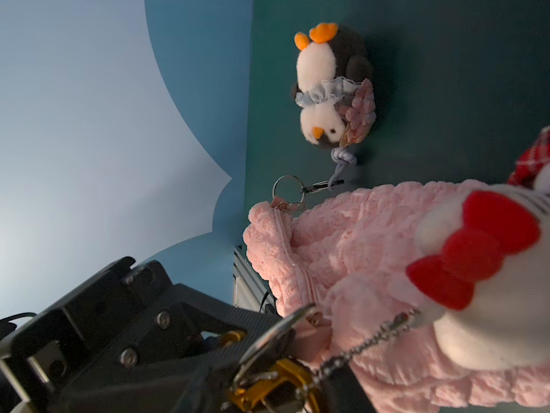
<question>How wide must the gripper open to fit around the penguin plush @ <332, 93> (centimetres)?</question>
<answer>7.3</answer>
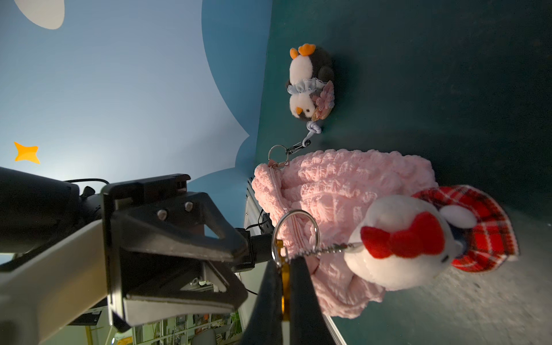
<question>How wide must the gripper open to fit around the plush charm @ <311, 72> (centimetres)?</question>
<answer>7.0</answer>
